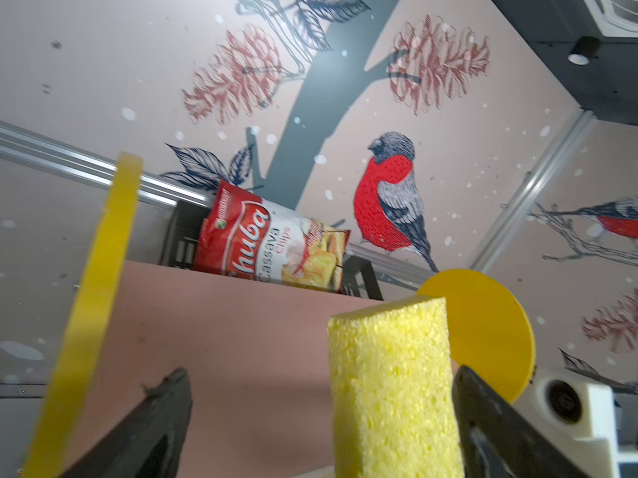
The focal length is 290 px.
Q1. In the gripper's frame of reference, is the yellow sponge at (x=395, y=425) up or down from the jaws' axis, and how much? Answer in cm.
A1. 4.2 cm down

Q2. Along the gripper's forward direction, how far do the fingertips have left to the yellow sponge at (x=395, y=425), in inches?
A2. 0.4 in

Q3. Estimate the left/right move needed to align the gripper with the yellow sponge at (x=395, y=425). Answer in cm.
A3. 3.3 cm right

